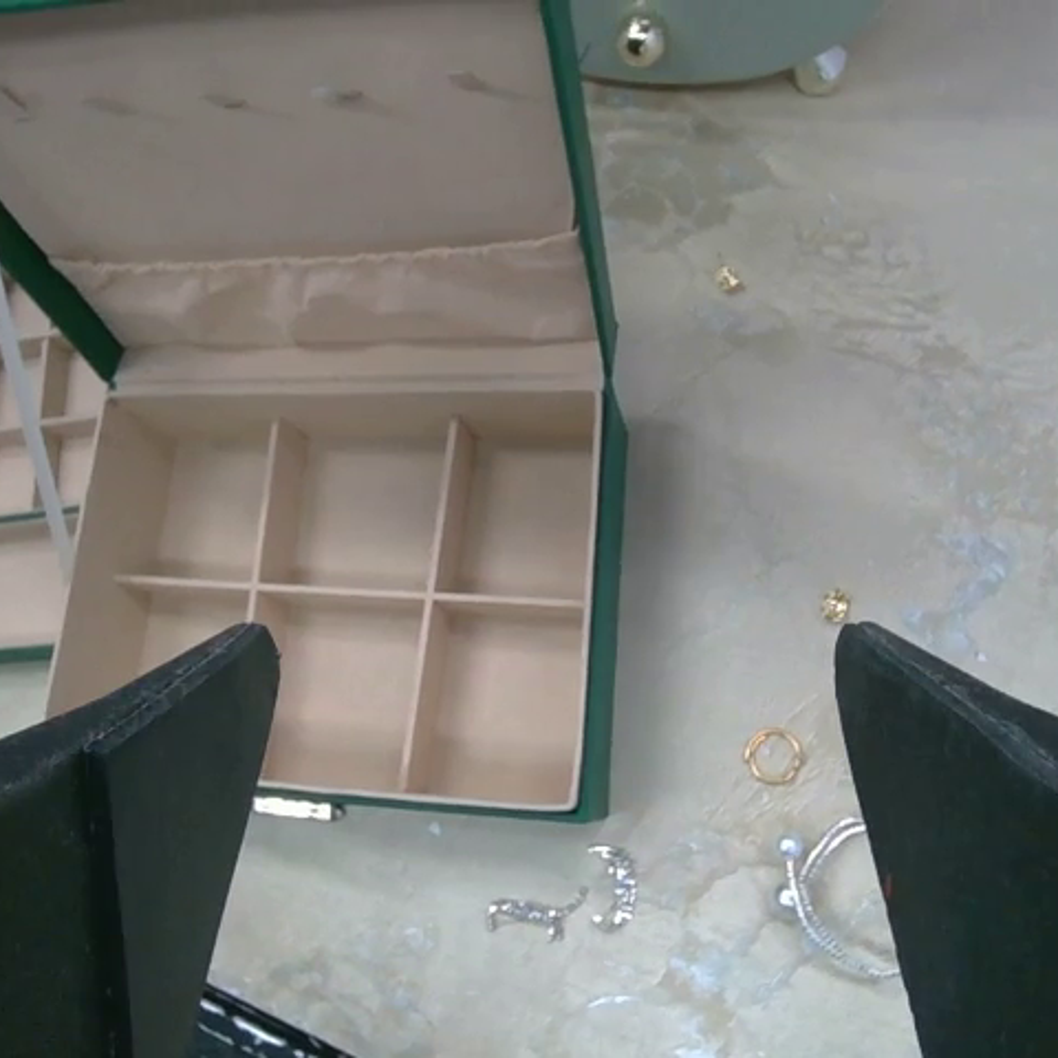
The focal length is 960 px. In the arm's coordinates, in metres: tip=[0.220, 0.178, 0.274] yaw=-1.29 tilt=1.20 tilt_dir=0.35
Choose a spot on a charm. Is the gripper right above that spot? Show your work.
Charm: pixel (527, 913)
Where the gripper would land: (673, 764)
Gap right in the image ≈ -0.062 m
Gap up in the image ≈ -0.059 m
Image right, in the arm's axes = (cos(yaw), sin(yaw)) = (cos(-1.29), sin(-1.29)) = (0.277, -0.961)
Image up, in the arm's axes = (-sin(yaw), cos(yaw)) = (0.961, 0.277)
Move = gap right × image right + gap up × image up = -0.062 × (0.277, -0.961) + (-0.059) × (0.961, 0.277) = (-0.074, 0.043) m
Target = tip + move = (0.220, 0.178) + (-0.074, 0.043) = (0.146, 0.221) m
Length of the move = √((-0.074)² + 0.043²) = 0.086 m
Lined up (within 0.02 m)? 0.086 ≥ 0.02, so no
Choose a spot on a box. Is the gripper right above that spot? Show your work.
Box: pixel (287, 175)
Where the gripper would land: (673, 764)
Gap right in the image ≈ -0.115 m
Gap up in the image ≈ 0.191 m
Image right, in the arm's axes = (cos(yaw), sin(yaw)) = (cos(-1.29), sin(-1.29)) = (0.277, -0.961)
Image up, in the arm's axes = (-sin(yaw), cos(yaw)) = (0.961, 0.277)
Move = gap right × image right + gap up × image up = -0.115 × (0.277, -0.961) + 0.191 × (0.961, 0.277) = (0.152, 0.163) m
Target = tip + move = (0.220, 0.178) + (0.152, 0.163) = (0.372, 0.341) m
Length of the move = √(0.152² + 0.163²) = 0.223 m
Lined up (within 0.02 m)? 0.223 ≥ 0.02, so no
